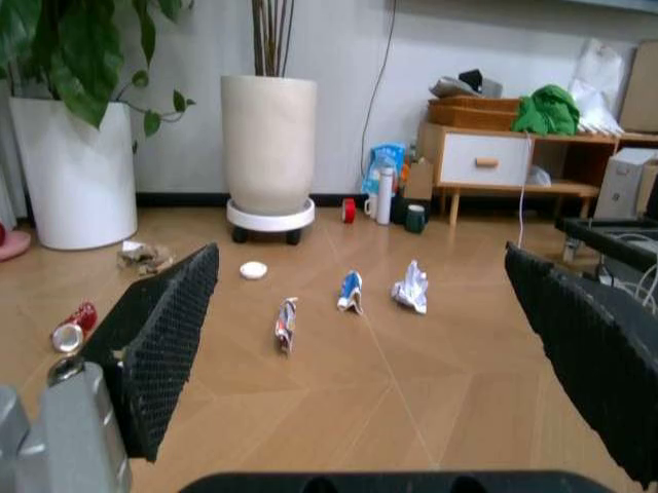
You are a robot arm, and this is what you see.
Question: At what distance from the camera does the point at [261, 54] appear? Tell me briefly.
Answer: The point at [261, 54] sits about 134 centimeters away.

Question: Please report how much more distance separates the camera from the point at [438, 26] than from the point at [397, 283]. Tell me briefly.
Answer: 72 centimeters behind.

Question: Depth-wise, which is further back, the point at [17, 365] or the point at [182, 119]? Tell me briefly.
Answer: The point at [182, 119] lies farther out.

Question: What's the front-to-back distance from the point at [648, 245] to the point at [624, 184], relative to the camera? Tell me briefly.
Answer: It's 45 centimeters deeper.

